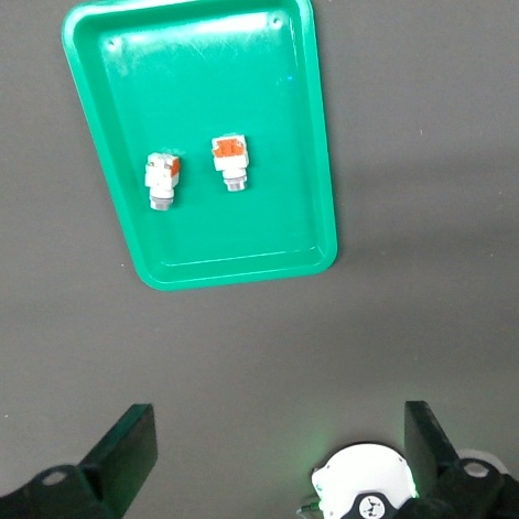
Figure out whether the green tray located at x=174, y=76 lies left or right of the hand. Left, I think.
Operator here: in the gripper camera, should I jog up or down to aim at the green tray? Up, in its own frame.
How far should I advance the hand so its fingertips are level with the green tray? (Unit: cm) About 34.3 centimetres.
